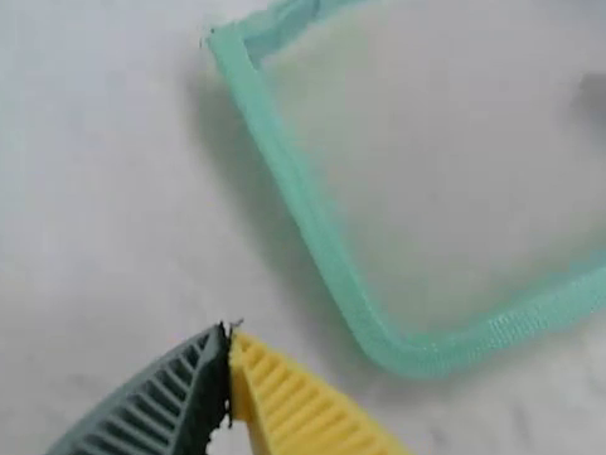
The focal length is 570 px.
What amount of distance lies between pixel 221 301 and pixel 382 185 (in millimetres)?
71

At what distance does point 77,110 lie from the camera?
0.230m

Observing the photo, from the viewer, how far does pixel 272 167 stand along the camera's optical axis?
0.193m

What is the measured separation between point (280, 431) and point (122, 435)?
2.7 centimetres

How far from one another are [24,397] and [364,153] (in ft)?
0.504

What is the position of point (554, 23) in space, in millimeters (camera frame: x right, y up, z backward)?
(89, 72, -211)

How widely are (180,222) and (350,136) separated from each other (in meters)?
0.070

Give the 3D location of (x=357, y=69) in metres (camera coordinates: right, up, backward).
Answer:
(0.020, 0.059, -0.216)

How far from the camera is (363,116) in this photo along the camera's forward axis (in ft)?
0.694

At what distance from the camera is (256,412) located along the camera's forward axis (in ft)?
0.346

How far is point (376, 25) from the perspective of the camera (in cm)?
22.0

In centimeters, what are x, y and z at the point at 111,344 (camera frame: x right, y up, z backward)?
(-7.0, -4.3, -20.3)

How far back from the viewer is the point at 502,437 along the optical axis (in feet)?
0.592

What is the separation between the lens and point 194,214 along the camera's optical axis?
0.694 feet

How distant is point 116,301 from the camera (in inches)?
8.15

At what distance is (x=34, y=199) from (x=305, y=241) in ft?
0.376

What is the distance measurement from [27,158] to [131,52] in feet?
0.200

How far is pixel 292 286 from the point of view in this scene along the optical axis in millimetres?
200
